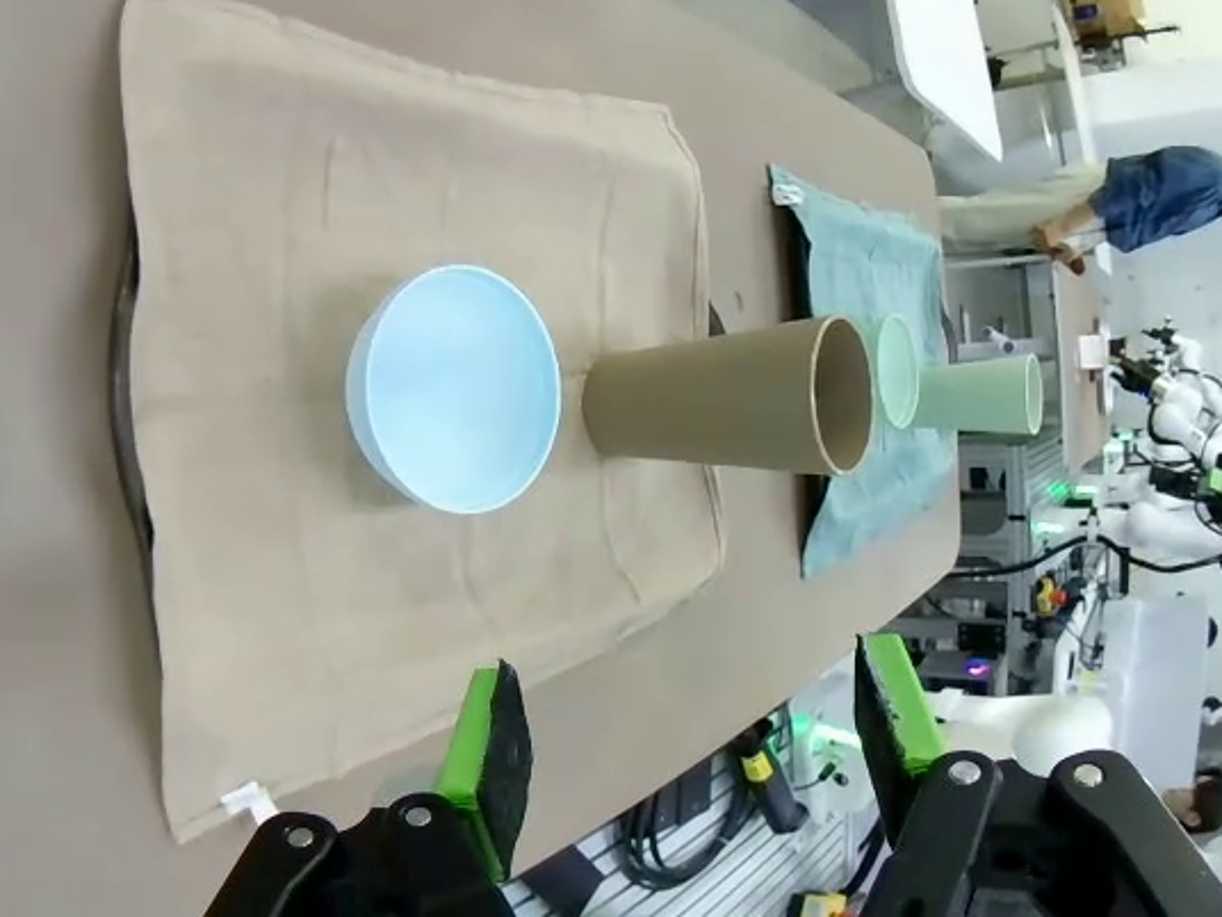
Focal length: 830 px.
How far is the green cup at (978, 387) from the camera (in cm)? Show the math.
True span ≈ 7.6 cm
Opposite edges: (978, 361), (978, 432)
Span in pixels = 432 - 361 = 71 px
Depth = focal length * true span / span in pixels = 830 * 7.6 / 71 = 88.8 cm
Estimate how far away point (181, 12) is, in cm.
31.7
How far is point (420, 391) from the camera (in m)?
0.387
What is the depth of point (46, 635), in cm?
26.2
